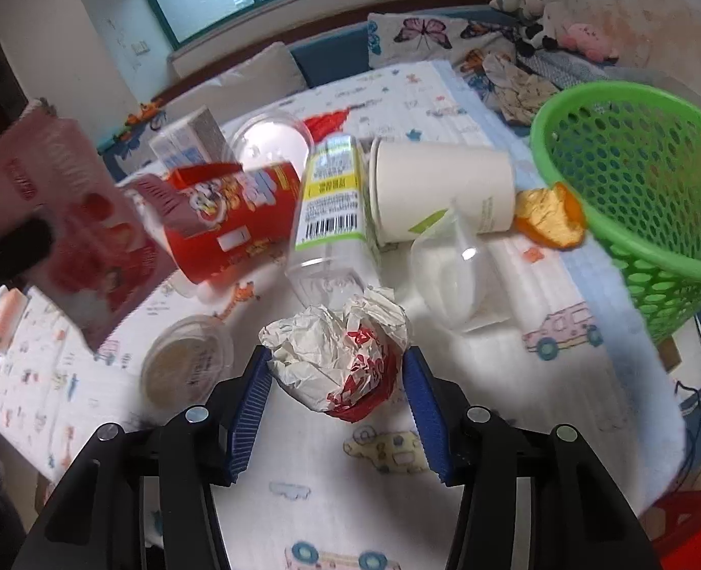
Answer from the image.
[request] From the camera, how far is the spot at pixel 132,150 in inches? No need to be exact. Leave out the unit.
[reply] 46
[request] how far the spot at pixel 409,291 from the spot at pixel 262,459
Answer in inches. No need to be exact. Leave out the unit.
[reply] 5
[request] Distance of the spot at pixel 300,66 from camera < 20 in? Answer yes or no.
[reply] No.
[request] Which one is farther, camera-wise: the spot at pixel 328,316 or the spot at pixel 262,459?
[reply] spot at pixel 262,459
